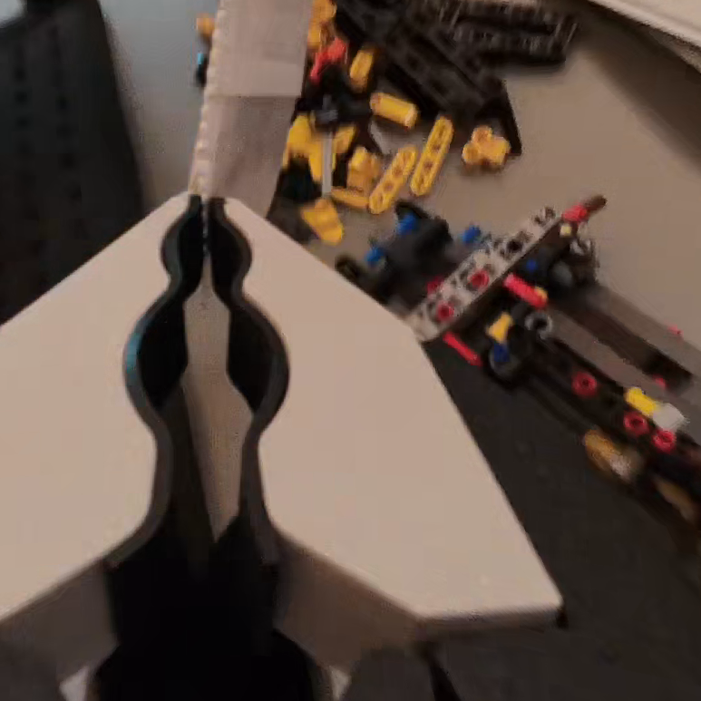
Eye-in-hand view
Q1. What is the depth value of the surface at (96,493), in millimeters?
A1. 73 millimeters.

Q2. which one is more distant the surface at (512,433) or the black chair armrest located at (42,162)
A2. The black chair armrest located at (42,162).

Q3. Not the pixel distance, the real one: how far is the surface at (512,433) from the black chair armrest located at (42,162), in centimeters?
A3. 32.4 centimeters.

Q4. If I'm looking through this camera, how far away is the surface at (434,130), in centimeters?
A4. 30.3 centimeters.

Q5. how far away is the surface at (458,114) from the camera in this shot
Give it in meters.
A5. 0.302 meters.

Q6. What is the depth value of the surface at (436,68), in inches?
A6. 12.3 inches.

